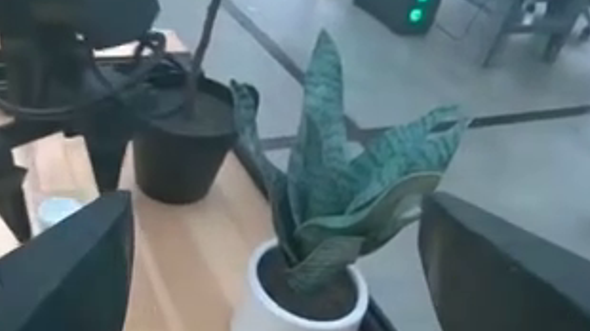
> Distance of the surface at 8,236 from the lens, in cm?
53.3 cm
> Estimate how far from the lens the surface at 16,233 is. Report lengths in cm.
43.9 cm
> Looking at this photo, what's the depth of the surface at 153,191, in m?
0.619 m
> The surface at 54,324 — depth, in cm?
6.8 cm
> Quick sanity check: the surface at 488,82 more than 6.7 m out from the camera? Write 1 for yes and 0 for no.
0
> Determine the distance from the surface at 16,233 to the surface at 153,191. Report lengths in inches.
7.5 in
